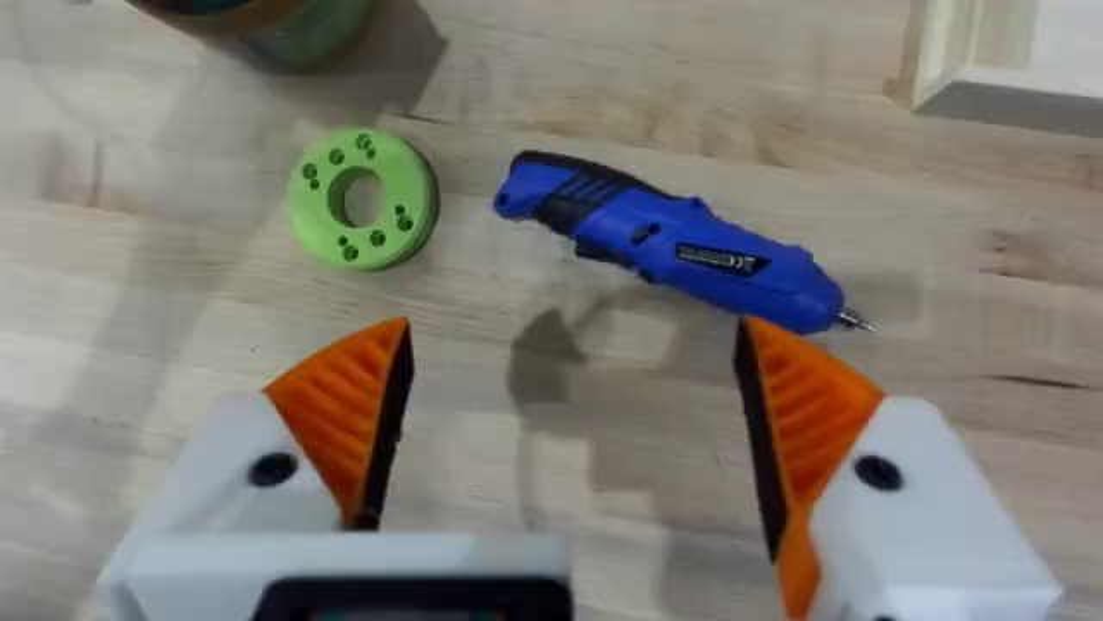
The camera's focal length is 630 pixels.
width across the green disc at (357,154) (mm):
91
